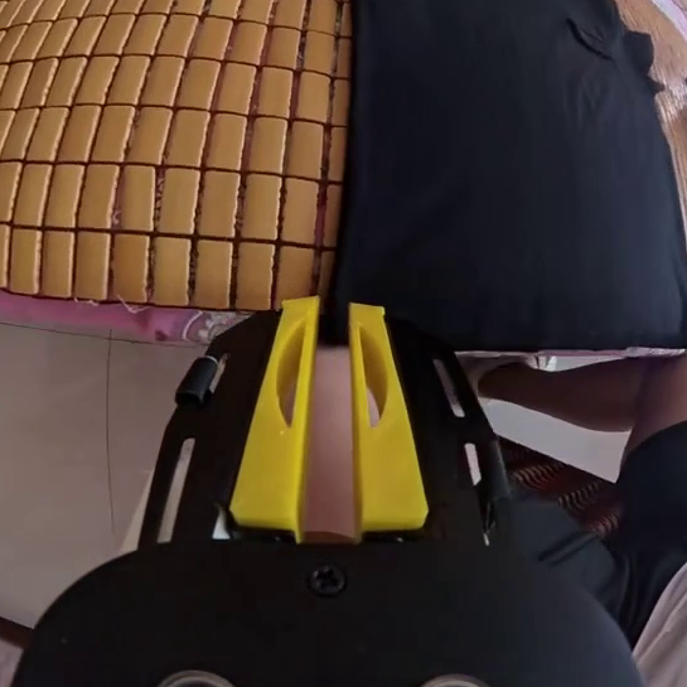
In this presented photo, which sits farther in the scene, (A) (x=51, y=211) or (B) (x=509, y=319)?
(B) (x=509, y=319)

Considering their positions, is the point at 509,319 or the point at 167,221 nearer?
the point at 167,221

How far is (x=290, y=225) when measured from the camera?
0.640 ft

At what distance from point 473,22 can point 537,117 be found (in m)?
0.106

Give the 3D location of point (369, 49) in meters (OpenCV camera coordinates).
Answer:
(0.019, -0.203, 0.194)

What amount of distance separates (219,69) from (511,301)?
259mm

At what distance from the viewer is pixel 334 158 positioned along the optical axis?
0.649ft

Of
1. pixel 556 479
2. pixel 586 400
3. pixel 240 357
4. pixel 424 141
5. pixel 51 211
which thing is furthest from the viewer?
pixel 586 400

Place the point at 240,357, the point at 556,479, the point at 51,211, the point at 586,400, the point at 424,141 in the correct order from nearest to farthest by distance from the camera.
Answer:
the point at 240,357, the point at 51,211, the point at 424,141, the point at 556,479, the point at 586,400

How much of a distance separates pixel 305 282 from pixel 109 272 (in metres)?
0.116

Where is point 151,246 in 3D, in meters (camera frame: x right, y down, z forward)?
(-0.108, -0.052, 0.178)

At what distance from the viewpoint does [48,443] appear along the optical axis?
601mm

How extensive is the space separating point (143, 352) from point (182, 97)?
0.593 meters

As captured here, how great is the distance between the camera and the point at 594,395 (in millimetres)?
577

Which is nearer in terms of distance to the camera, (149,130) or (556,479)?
(149,130)

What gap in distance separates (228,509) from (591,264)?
33.6cm

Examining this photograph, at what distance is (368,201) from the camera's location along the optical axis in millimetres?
202

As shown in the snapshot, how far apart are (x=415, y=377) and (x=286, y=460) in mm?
40

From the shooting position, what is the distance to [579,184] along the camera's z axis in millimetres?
261

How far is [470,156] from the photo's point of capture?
22.3 cm

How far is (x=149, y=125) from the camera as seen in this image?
166 mm

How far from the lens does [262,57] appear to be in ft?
0.594

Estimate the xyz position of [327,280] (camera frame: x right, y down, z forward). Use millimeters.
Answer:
(-10, -37, 207)
